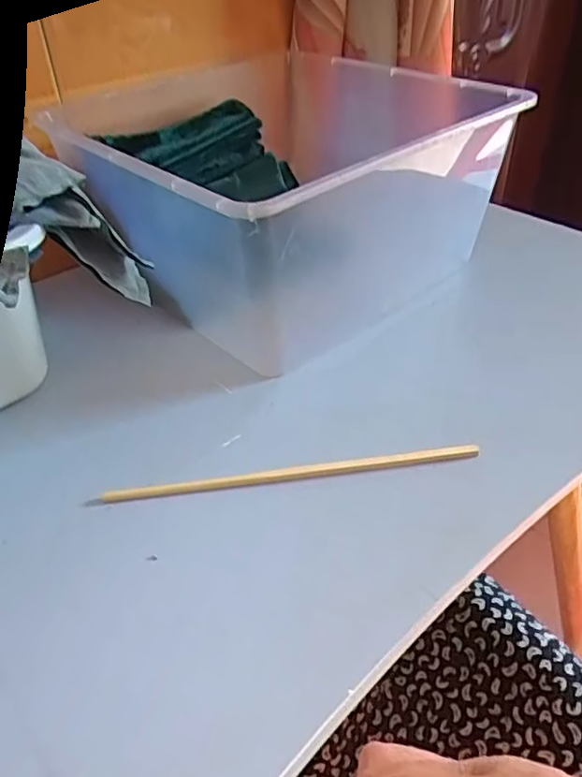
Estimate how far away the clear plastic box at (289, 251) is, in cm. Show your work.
Edge pixels: (88, 188), (537, 99)
Physical span ~ 42.2 cm
Span in pixels = sqrt((537 - 88)**2 + (188 - 99)**2) = 458 px
Focal length ~ 600 px
Depth = focal length * physical span / span in pixels = 600 * 42.2 / 458 = 55.3 cm
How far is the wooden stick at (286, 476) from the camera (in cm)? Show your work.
Edge pixels: (98, 499), (478, 450)
Physical span ~ 23.2 cm
Span in pixels = sqrt((478 - 98)**2 + (499 - 450)**2) = 383 px
Depth = focal length * physical span / span in pixels = 600 * 23.2 / 383 = 36.3 cm
